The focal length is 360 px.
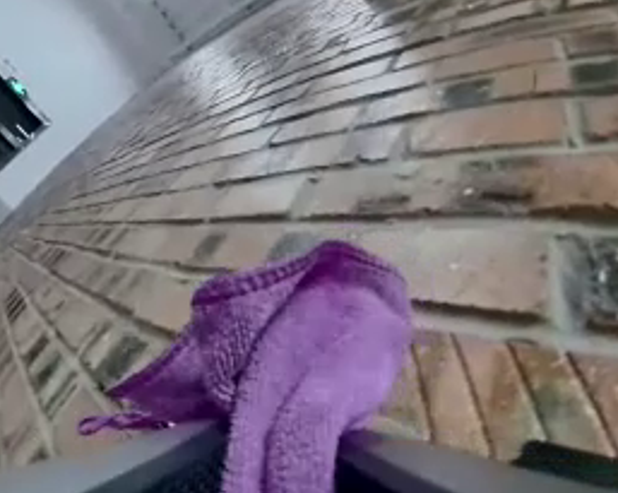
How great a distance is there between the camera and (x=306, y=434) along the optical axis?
3.41 inches

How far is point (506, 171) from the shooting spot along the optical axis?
203 mm

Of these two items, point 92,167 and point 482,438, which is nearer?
point 482,438

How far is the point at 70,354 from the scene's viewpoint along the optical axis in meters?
0.32

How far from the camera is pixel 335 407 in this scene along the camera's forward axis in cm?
9.3

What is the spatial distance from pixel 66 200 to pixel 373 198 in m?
1.26

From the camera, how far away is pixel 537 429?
0.365 ft

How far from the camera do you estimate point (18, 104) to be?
12.628 feet

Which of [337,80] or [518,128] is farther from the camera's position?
[337,80]

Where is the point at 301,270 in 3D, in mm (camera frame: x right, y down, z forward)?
(-2, 7, 107)

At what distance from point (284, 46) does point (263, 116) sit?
1.488 ft

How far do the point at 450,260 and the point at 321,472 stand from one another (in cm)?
13.0

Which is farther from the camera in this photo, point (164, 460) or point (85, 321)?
point (85, 321)

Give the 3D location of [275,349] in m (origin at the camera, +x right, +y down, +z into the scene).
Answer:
(-0.009, 0.028, 0.097)

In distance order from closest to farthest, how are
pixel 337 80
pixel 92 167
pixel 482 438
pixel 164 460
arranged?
pixel 164 460
pixel 482 438
pixel 337 80
pixel 92 167

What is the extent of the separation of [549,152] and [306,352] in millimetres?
190

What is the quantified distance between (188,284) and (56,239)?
0.69 meters

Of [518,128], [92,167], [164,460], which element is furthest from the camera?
[92,167]

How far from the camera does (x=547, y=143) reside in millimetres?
200

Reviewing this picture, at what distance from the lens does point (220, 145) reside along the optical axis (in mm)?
526

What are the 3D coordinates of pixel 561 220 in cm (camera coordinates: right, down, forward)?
(12.4, -1.3, 16.2)

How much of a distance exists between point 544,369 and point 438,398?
0.04 meters

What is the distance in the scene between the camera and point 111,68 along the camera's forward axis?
464.5cm
